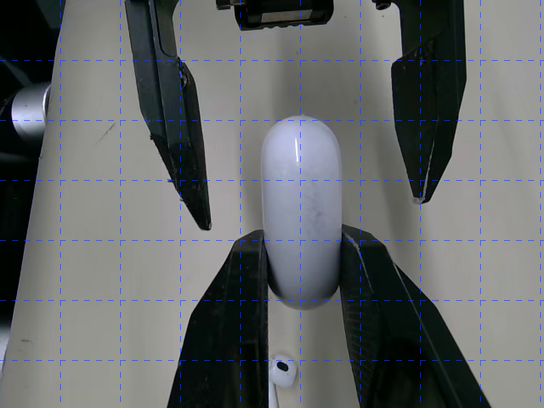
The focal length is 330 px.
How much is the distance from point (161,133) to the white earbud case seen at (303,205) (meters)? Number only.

0.044

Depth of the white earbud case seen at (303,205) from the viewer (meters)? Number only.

0.078

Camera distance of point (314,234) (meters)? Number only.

0.079

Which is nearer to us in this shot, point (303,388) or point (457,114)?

point (457,114)

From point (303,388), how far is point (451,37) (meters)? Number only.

0.173

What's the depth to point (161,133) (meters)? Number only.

0.091

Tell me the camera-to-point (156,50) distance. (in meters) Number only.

0.091

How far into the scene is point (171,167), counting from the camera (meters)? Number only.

0.092

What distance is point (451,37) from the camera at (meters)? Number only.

0.094

